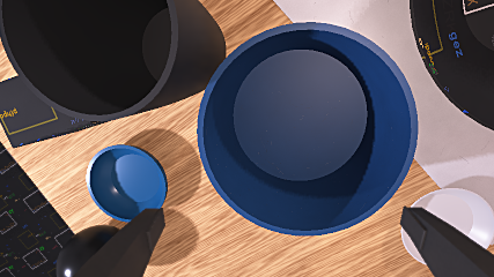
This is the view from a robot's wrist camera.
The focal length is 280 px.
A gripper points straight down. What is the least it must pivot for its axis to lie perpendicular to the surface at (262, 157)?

Approx. 0 degrees.

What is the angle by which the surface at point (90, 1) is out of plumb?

Approx. 2 degrees.

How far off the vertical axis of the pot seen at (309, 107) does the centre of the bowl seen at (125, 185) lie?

Approx. 19.2 centimeters.

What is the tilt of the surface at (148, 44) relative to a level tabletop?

Approx. 2 degrees.

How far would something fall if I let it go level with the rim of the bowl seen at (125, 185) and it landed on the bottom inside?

Approx. 1.9 centimeters.

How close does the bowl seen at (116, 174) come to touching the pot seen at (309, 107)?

Approx. 7.5 centimeters.

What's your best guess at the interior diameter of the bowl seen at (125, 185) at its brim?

Approx. 8.0 centimeters.

